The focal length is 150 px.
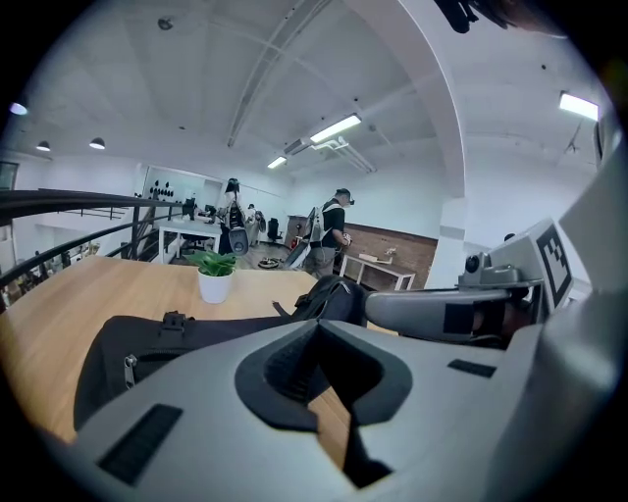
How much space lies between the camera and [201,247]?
9.442 feet

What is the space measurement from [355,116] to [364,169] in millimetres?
1541

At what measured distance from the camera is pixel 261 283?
2.038 ft

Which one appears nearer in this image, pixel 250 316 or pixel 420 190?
pixel 250 316

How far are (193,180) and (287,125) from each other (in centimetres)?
388.1

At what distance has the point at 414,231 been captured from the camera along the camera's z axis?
7.936 feet

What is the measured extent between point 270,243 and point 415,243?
4.966 metres

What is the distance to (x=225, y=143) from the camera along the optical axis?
4091mm

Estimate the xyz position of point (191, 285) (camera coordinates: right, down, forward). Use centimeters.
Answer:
(-43.5, 13.1, 43.1)

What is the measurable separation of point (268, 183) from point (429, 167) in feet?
16.910

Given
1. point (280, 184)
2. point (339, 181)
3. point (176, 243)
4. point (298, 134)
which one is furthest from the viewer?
point (280, 184)

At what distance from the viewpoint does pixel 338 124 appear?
196.7 cm

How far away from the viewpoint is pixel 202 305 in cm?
36.0

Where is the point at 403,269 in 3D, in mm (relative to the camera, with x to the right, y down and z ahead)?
(1610, 365, 2423)

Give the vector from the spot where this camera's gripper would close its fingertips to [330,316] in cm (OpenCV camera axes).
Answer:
(1.8, 5.8, 12.1)

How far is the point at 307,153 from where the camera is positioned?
3.418 meters

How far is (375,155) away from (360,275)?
110.59 inches

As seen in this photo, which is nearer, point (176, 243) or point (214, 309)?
point (214, 309)

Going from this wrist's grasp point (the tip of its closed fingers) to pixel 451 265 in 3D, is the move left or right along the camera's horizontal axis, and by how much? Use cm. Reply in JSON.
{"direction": "right", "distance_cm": 212.9}

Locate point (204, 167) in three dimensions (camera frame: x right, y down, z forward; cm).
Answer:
(-375.6, -280.9, 400.6)

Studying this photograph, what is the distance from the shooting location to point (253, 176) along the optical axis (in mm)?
5001

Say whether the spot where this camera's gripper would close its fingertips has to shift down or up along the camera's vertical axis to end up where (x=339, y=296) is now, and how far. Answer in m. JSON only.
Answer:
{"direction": "down", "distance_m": 0.037}

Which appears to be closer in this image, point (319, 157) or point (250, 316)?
point (250, 316)

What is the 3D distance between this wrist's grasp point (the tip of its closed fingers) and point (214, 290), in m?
0.406

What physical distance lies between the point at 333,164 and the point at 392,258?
309.0cm

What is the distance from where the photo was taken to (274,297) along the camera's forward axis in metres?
0.536

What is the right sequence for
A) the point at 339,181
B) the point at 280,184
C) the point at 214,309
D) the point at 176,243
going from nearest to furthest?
the point at 214,309 → the point at 176,243 → the point at 339,181 → the point at 280,184
